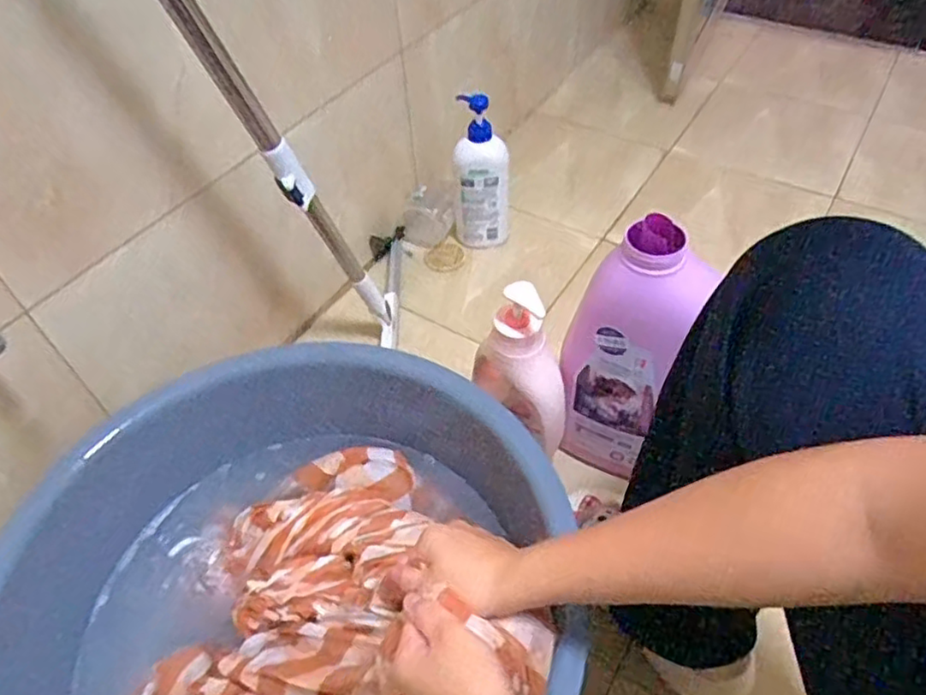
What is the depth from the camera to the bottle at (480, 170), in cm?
98.7
